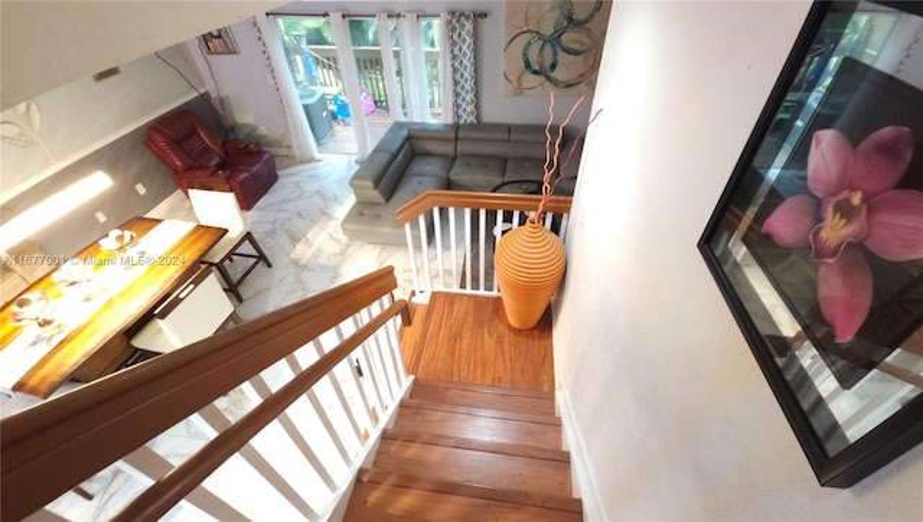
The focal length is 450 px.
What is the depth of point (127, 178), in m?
4.635
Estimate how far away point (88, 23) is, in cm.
127.9
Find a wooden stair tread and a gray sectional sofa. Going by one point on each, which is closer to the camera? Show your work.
Wooden stair tread: at (472, 489), depth ≈ 193.4 cm
Gray sectional sofa: at (449, 169), depth ≈ 474.0 cm
Compare the depths: 193.4 < 474.0
Answer: wooden stair tread
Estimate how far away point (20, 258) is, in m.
3.776
